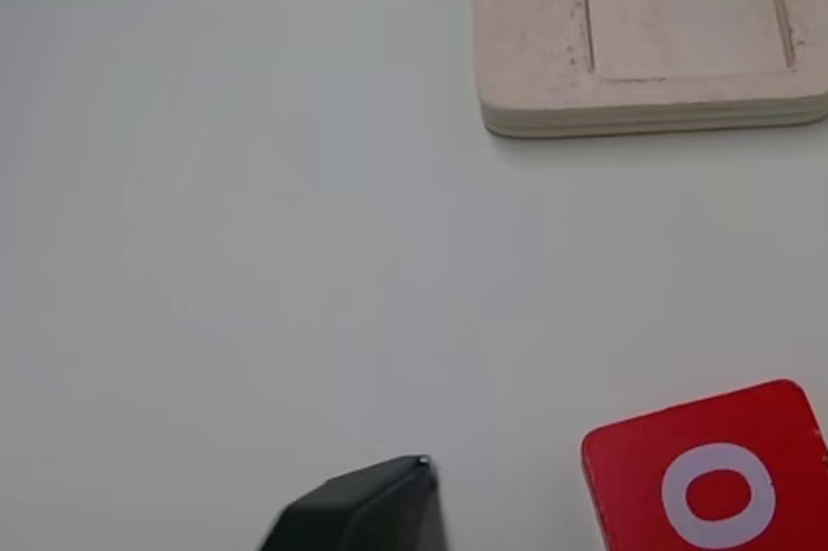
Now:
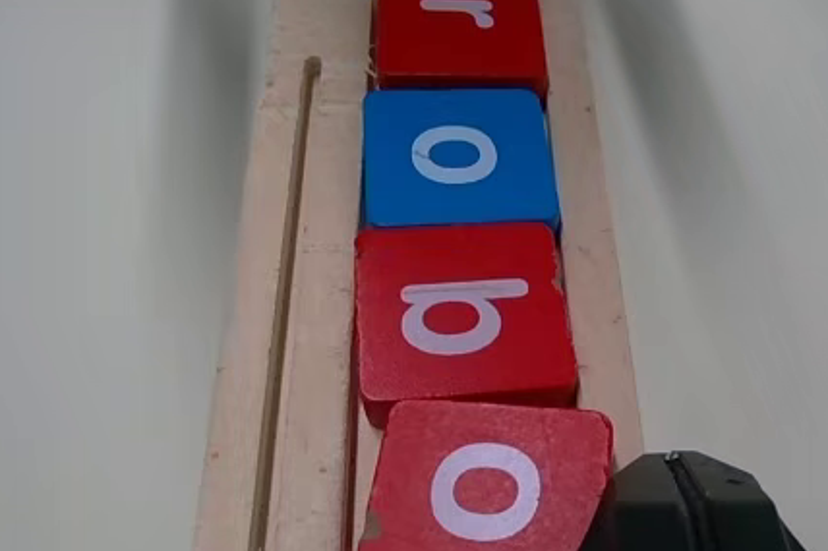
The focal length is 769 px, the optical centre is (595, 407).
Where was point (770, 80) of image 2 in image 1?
out of view
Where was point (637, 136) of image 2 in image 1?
out of view
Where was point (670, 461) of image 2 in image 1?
on the gripper
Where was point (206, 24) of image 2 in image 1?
out of view
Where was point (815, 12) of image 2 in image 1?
out of view
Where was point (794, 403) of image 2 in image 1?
out of view
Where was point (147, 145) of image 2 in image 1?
out of view
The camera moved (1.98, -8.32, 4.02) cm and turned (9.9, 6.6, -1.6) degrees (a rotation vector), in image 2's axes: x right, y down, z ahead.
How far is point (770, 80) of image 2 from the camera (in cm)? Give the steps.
Match in image 1: out of view, so can't triangulate
Depth ≈ 16.0 cm
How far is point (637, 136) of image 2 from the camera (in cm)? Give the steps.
Match in image 1: out of view, so can't triangulate
Depth ≈ 14.9 cm
